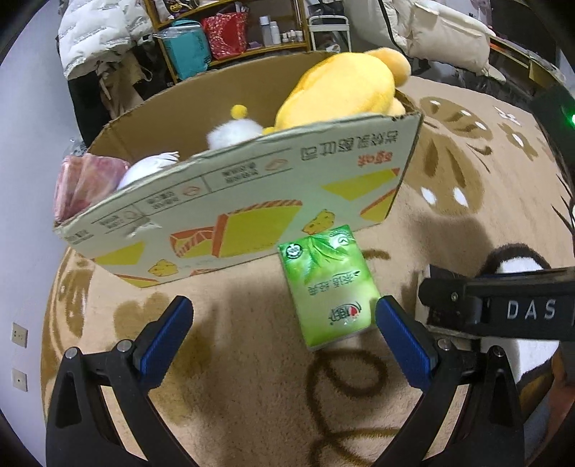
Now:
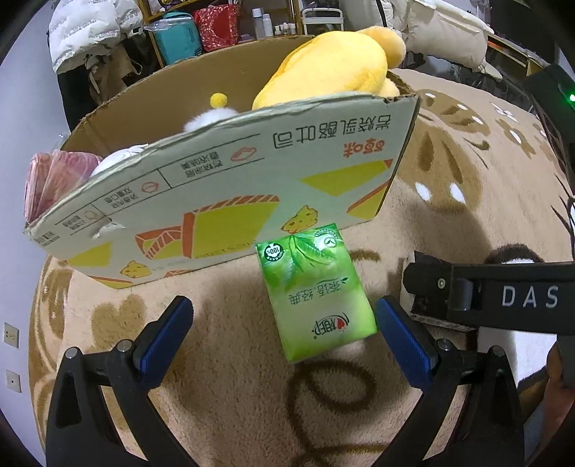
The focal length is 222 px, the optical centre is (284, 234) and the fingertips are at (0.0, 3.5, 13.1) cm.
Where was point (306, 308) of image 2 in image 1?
[323, 298]
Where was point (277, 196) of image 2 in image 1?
[301, 201]
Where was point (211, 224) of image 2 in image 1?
[241, 225]
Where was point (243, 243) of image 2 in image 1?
[267, 244]
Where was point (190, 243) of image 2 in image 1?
[219, 243]
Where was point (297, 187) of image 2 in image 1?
[318, 193]
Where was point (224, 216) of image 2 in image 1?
[253, 218]
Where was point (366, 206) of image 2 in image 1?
[376, 210]
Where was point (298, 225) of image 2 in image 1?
[317, 227]
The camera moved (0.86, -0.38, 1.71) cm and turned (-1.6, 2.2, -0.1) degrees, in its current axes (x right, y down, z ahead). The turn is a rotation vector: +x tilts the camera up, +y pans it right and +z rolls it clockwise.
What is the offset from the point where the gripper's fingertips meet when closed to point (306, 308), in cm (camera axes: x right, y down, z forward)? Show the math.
In image 1: (323, 298)
Lens distortion: small
Corrected for the turn = (323, 298) rotated by (1.6, -2.2, 0.1) degrees = (314, 291)
Shift in y = 291 - 308 = -17 px
Pixels from centre = 291 - 234 = 57 px
Depth = (focal length · move down - pixels from centre · move ahead) / shift = (222 · (-0.38) - 57 · 1.71) / (-17) = (-84.36 - 97.47) / (-17) = -181.83 / (-17) = 10.7 cm
Right of the camera = (x - centre x) · depth / focal length = (306 - 284) · 10.7 / 222 = 1.1 cm
Down from the camera = (y - centre y) · depth / focal length = (308 - 234) · 10.7 / 222 = 3.6 cm
From the fingertips = (right, down, depth) - fingertips = (1.1, 3.6, 10.7) - (0.0, 3.5, 13.1) = (1.1, 0.1, -2.4) cm
Between the fingers? yes
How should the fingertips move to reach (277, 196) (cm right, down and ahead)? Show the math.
In image 1: (301, 201)
Lens distortion: small
Corrected for the turn = (301, 201) rotated by (1.6, -2.2, 0.1) degrees = (293, 195)
Shift in x = 293 - 277 = 16 px
Pixels from centre = 293 - 284 = 9 px
Depth = (focal length · move right - pixels from centre · move ahead) / shift = (222 · 0.86 - 9 · 1.71) / 16 = (190.92 - 15.39) / 16 = 175.53 / 16 = 11.0 cm
Right of the camera = (x - centre x) · depth / focal length = (277 - 284) · 11.0 / 222 = -0.3 cm
Down from the camera = (y - centre y) · depth / focal length = (196 - 234) · 11.0 / 222 = -1.9 cm
From the fingertips = (right, down, depth) - fingertips = (-0.3, -1.9, 11.0) - (0.0, 3.5, 13.1) = (-0.3, -5.4, -2.1) cm
Between the fingers? no
